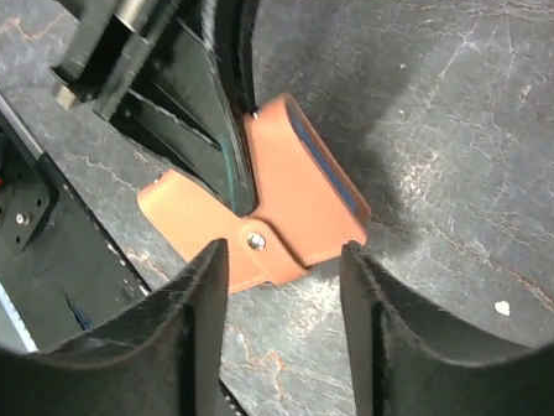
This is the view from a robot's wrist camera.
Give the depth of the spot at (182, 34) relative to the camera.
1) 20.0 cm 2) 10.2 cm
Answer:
1) 20.0 cm
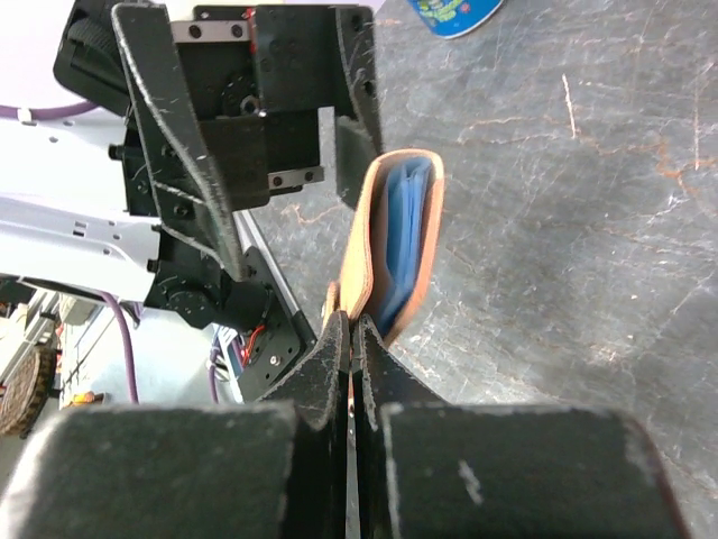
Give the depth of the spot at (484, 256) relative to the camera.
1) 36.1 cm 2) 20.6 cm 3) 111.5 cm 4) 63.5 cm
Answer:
1) 36.1 cm
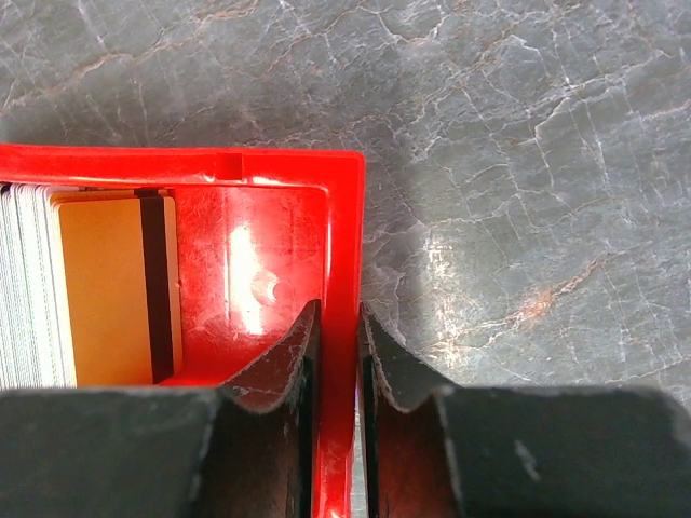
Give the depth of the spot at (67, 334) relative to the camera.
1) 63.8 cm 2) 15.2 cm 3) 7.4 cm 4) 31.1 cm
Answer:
2) 15.2 cm
